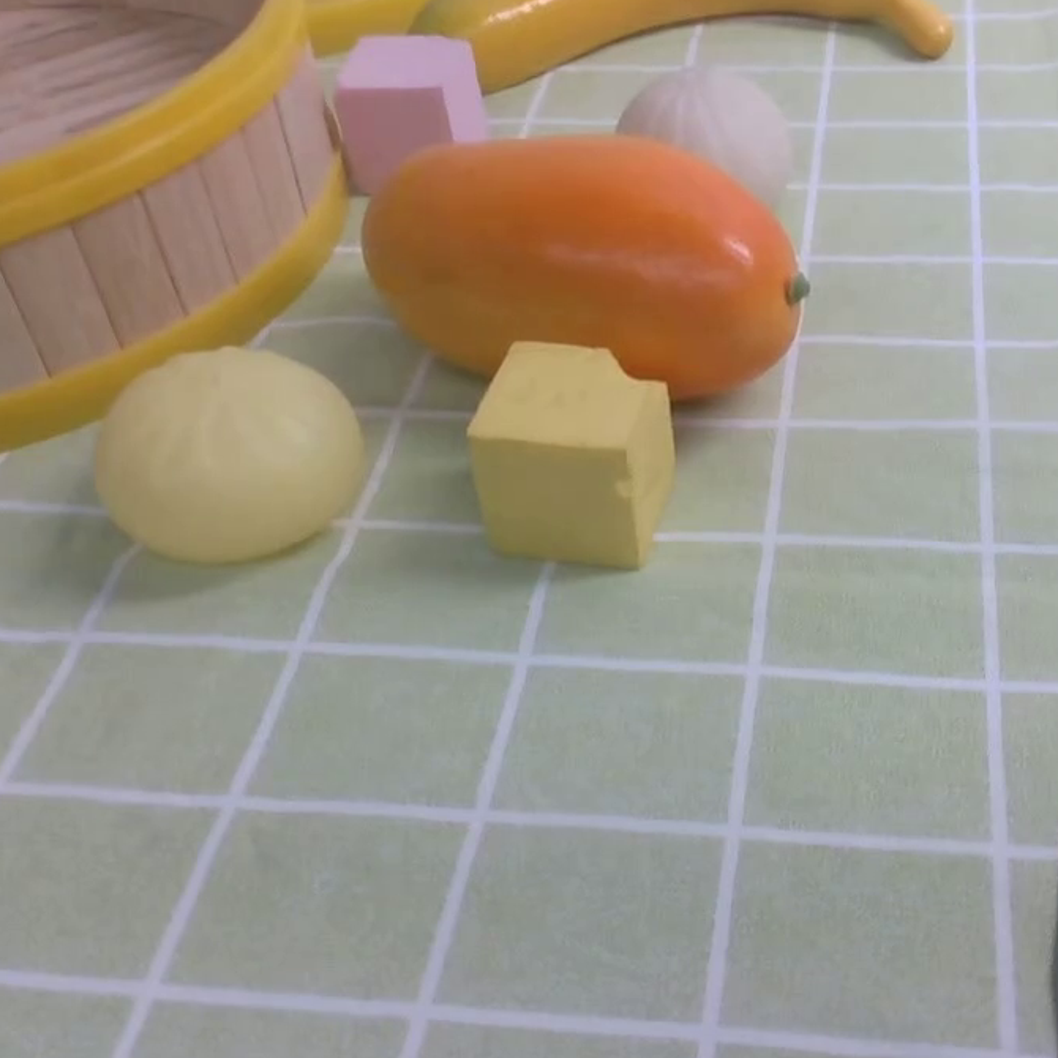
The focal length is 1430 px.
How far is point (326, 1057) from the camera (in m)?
0.240
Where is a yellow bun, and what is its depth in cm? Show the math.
Location: (231, 463)
Edges: (95, 475), (361, 435)
Size in pixels = sqrt((361 - 95)**2 + (475 - 435)**2) = 269 px
Actual size ~ 5.7 cm
Depth = focal length * actual size / size in pixels = 1430 * 5.7 / 269 = 30.3 cm
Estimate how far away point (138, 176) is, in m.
0.342
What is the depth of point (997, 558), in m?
0.303
